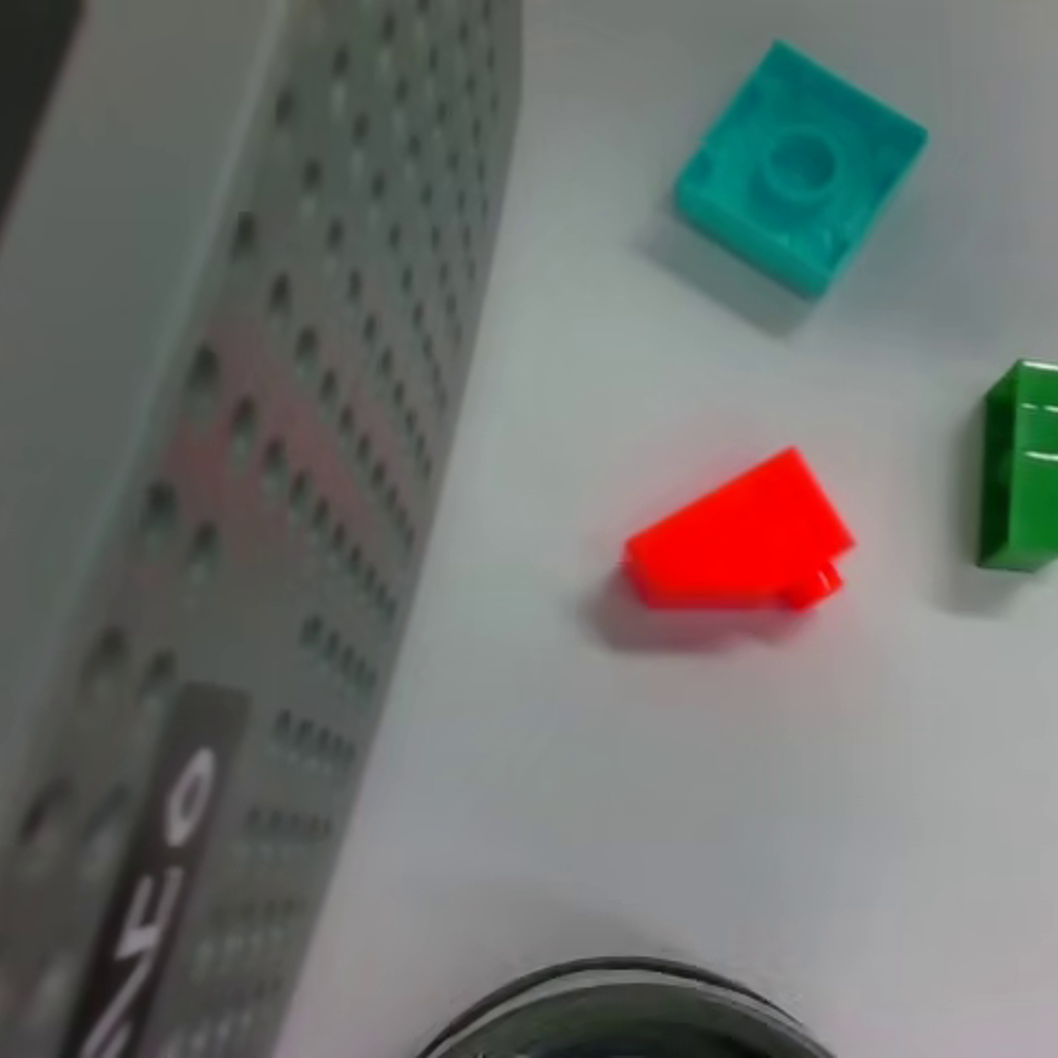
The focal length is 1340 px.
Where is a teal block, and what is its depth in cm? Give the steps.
Pixel: (794, 175)
Endpoints: (739, 255), (852, 86)
Size in the image = √((852 - 739)² + (255 - 86)²) = 203 px
Real size ≈ 3.4 cm
Distance = focal length · real size / size in the image = 1340 · 3.4 / 203 = 22.4 cm
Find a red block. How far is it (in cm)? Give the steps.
Pixel: (763, 538)
Endpoints: (660, 607), (832, 508)
Size in the image = √((832 - 660)² + (607 - 508)²) = 198 px
Real size ≈ 3.2 cm
Distance = focal length · real size / size in the image = 1340 · 3.2 / 198 = 21.7 cm
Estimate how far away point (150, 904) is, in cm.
11.1
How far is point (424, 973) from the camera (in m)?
0.210
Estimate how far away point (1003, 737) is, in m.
0.218
